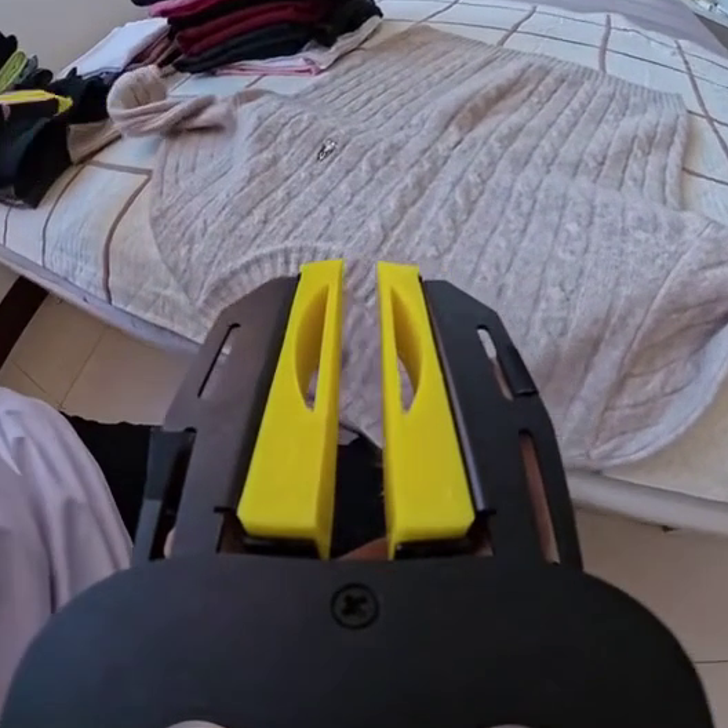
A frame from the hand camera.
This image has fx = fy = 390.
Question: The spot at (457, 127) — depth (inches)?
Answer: 14.1

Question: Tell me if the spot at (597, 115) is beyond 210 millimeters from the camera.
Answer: Yep

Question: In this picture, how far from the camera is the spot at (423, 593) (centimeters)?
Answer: 5.0

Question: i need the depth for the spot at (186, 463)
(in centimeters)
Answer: 7.3

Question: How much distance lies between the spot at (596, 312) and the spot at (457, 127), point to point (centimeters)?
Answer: 25.7

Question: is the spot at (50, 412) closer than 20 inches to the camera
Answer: Yep

